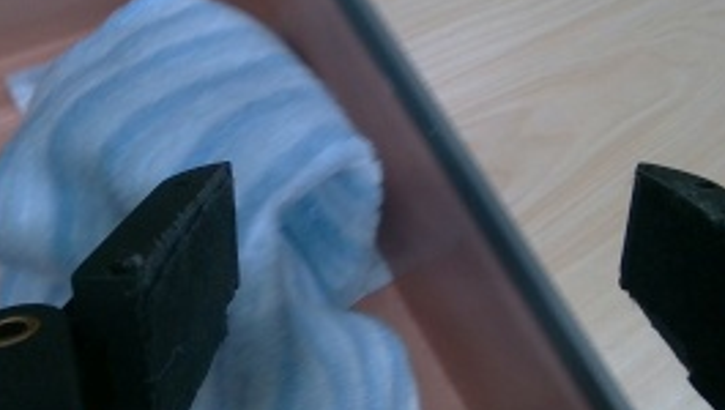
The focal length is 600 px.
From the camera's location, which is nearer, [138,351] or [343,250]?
[138,351]

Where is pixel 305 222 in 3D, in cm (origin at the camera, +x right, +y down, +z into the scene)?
(-1.7, 0.5, 17.5)

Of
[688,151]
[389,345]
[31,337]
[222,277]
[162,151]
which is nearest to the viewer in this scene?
[31,337]

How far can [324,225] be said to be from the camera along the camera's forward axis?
0.585 feet

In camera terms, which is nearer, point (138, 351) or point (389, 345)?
point (138, 351)

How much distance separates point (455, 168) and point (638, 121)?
0.176 m

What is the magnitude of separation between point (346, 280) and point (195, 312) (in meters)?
0.112

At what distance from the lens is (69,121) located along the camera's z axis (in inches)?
6.28

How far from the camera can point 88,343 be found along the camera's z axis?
0.223 ft

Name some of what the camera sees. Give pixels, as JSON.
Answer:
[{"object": "blue striped cloth", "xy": [212, 151]}]

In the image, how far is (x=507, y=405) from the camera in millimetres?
198

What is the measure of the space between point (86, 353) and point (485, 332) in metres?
0.142

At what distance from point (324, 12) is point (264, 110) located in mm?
59

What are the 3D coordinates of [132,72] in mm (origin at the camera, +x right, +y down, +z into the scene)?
(-64, -37, 166)

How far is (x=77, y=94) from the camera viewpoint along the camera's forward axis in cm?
16.5

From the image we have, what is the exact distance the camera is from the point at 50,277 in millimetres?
167

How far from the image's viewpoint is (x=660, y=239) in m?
0.088

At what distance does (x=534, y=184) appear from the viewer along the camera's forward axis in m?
0.273
